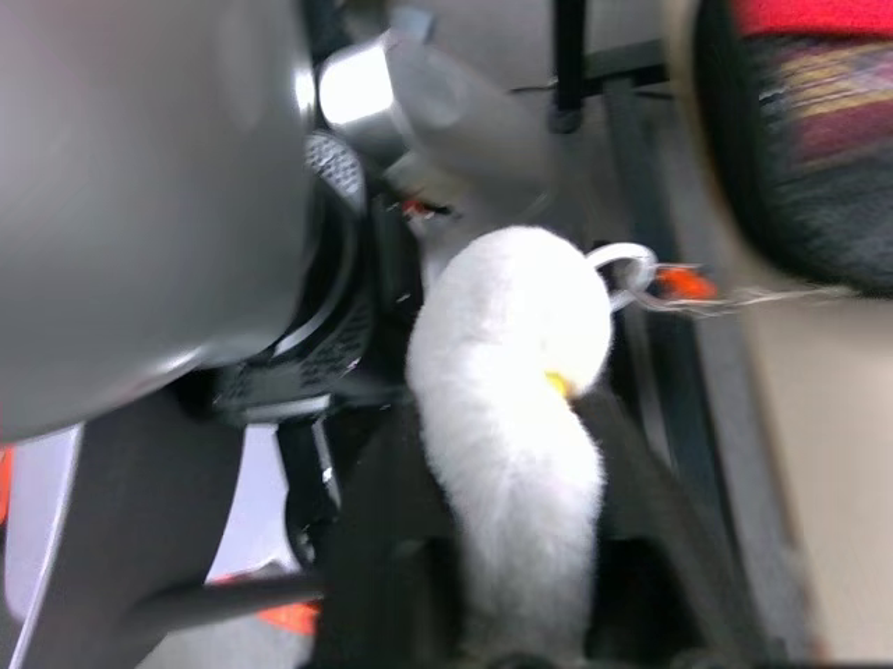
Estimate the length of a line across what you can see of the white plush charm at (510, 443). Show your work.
Actual span ≈ 2.0 cm
Edges: (423, 439), (596, 448)
Span in pixels = √((596 - 423)² + (448 - 439)²) = 173 px
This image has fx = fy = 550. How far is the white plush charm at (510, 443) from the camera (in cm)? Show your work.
Depth = focal length · actual span / span in pixels = 550 · 2.0 / 173 = 6.4 cm
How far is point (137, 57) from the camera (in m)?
0.09
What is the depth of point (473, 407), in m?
0.06
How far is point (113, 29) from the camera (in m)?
0.09
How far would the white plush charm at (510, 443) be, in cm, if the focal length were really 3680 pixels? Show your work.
Depth = focal length · actual span / span in pixels = 3680 · 2.0 / 173 = 42.5 cm
